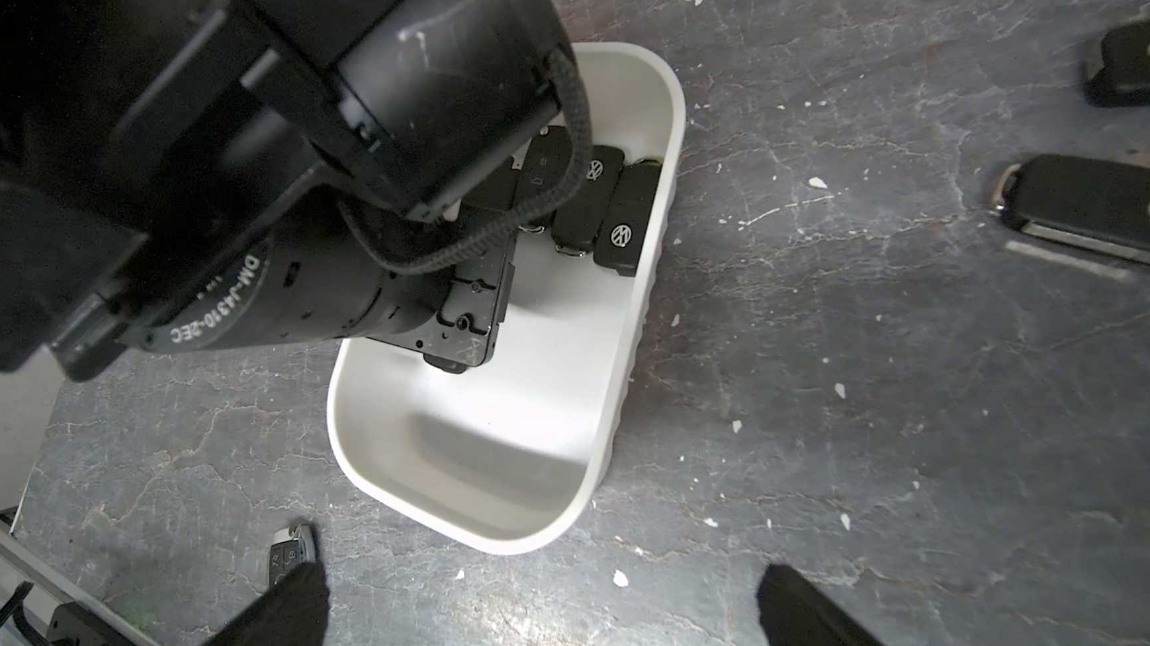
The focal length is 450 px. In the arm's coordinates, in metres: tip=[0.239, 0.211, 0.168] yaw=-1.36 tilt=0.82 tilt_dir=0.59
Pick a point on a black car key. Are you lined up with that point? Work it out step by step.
Black car key: pixel (1064, 189)
Going straight down, the gripper lands at: (661, 516)
Gap right in the image ≈ 0.182 m
Gap up in the image ≈ 0.133 m
Image right, in the arm's axes = (cos(yaw), sin(yaw)) = (cos(-1.36), sin(-1.36)) = (0.209, -0.978)
Image up, in the arm's axes = (-sin(yaw), cos(yaw)) = (0.978, 0.209)
Move = gap right × image right + gap up × image up = 0.182 × (0.209, -0.978) + 0.133 × (0.978, 0.209) = (0.168, -0.150) m
Goal = tip + move = (0.239, 0.211) + (0.168, -0.150) = (0.407, 0.061) m
Distance to move = √(0.168² + (-0.150)²) = 0.225 m
Lined up (within 0.02 m)? 0.225 ≥ 0.02, so no
